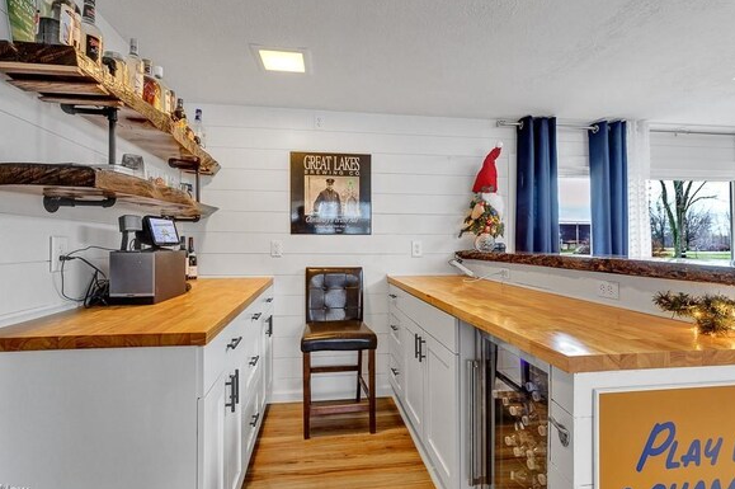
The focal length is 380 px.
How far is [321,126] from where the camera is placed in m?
2.97

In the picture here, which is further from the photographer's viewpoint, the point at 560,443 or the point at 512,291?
the point at 512,291

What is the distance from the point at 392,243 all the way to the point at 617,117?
2182 mm

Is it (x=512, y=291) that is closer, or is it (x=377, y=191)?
(x=512, y=291)

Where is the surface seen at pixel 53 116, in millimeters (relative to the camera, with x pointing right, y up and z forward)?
(-1161, 476, 1391)

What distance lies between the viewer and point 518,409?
1.28m

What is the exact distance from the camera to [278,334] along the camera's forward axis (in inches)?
117

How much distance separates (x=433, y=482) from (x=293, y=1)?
2.38 metres

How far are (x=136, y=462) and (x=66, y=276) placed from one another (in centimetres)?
81

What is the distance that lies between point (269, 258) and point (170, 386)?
73.4 inches

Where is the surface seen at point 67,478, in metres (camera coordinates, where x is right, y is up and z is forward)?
(-0.83, -0.65, 1.07)

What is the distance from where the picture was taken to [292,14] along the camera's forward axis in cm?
172

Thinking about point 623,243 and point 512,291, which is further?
point 623,243

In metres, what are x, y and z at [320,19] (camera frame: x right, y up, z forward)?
(-0.22, 1.06, 1.76)

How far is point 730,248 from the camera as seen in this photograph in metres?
3.90

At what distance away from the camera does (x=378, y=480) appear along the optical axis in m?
1.99

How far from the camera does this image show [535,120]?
3165mm

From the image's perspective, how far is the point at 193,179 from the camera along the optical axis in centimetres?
285

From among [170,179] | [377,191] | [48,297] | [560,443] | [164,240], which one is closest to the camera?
[560,443]

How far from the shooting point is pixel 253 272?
9.58 ft

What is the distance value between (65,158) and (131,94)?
37 centimetres

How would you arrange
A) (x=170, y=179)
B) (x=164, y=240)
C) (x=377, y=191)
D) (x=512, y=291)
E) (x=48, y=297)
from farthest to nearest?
1. (x=377, y=191)
2. (x=170, y=179)
3. (x=512, y=291)
4. (x=164, y=240)
5. (x=48, y=297)

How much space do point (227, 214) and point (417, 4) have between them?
6.45 ft
